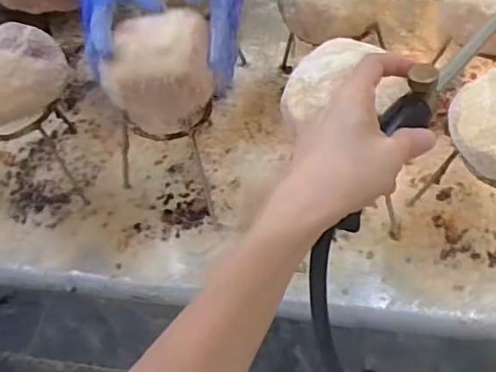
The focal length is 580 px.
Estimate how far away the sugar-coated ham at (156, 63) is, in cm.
62.1
